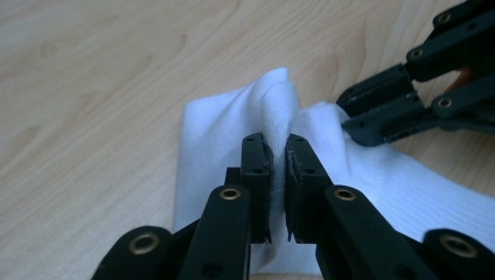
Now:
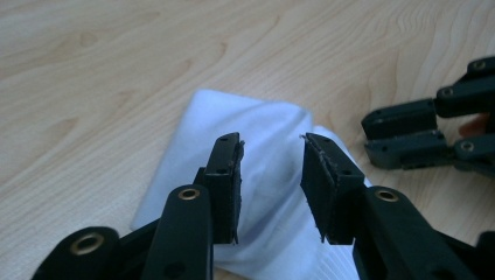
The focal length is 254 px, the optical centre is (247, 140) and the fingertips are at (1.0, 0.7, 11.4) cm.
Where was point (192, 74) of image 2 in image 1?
[152, 68]
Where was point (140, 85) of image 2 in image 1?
[101, 86]
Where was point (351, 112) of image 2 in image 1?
[318, 84]
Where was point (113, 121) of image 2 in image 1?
[76, 124]
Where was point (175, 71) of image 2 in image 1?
[136, 68]
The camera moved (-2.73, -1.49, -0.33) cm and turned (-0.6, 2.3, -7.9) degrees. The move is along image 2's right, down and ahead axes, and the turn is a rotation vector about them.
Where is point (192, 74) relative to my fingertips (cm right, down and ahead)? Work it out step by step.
Same point in image 1: (152, 68)
Lens distortion: small
With the camera's turn undone = (152, 68) rotated by (0.6, -2.3, 7.9) degrees = (151, 51)
Shift in x = 151 - 192 = -41 px
Pixels from centre = 151 - 247 = -96 px
Depth = (focal length · move right - pixels from centre · move ahead) / shift = (254 · (-2.73) - (-96) · (-0.33)) / (-41) = (-693.42 - 31.68) / (-41) = -725.1 / (-41) = 17.7 cm
Right of the camera = (x - centre x) · depth / focal length = (192 - 247) · 17.7 / 254 = -3.8 cm
Down from the camera = (y - centre y) · depth / focal length = (74 - 140) · 17.7 / 254 = -4.6 cm
From the fingertips = (right, down, depth) - fingertips = (-3.8, -4.6, 17.7) - (1.0, 0.7, 11.4) = (-4.8, -5.3, 6.3) cm
Between the fingers? no
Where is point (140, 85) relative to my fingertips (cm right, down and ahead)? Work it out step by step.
Same point in image 1: (101, 86)
Lens distortion: small
With the camera's turn undone = (101, 86) rotated by (0.6, -2.3, 7.9) degrees = (96, 61)
Shift in x = 96 - 140 = -44 px
Pixels from centre = 96 - 247 = -151 px
Depth = (focal length · move right - pixels from centre · move ahead) / shift = (254 · (-2.73) - (-151) · (-0.33)) / (-44) = (-693.42 - 49.83) / (-44) = -743.25 / (-44) = 16.9 cm
Right of the camera = (x - centre x) · depth / focal length = (140 - 247) · 16.9 / 254 = -7.1 cm
Down from the camera = (y - centre y) · depth / focal length = (85 - 140) · 16.9 / 254 = -3.7 cm
From the fingertips = (right, down, depth) - fingertips = (-7.1, -3.7, 16.9) - (1.0, 0.7, 11.4) = (-8.1, -4.4, 5.5) cm
Between the fingers? no
